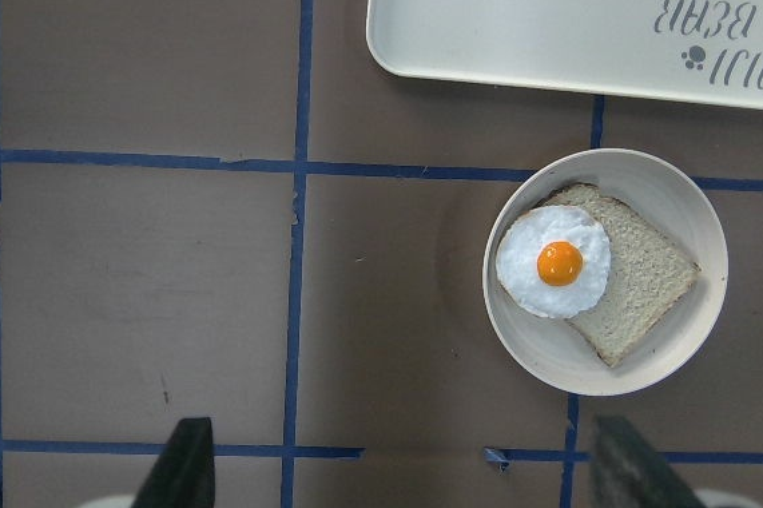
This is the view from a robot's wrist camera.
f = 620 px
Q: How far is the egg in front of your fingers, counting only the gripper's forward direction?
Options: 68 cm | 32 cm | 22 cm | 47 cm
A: 32 cm
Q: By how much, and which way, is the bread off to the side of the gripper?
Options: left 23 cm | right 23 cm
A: right 23 cm
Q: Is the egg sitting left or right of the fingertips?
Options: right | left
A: right
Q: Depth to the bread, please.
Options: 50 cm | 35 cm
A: 50 cm
